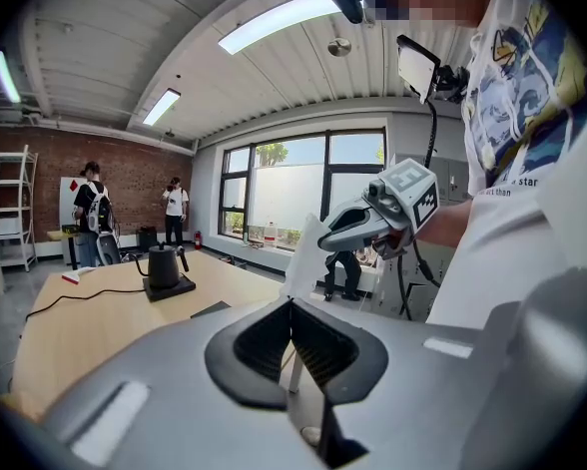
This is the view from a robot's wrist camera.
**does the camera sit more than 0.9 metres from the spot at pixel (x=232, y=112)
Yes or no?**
Yes

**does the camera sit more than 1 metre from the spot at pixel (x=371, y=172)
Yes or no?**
Yes

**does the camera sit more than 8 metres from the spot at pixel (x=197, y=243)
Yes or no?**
No

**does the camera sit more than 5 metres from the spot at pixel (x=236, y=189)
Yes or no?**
No

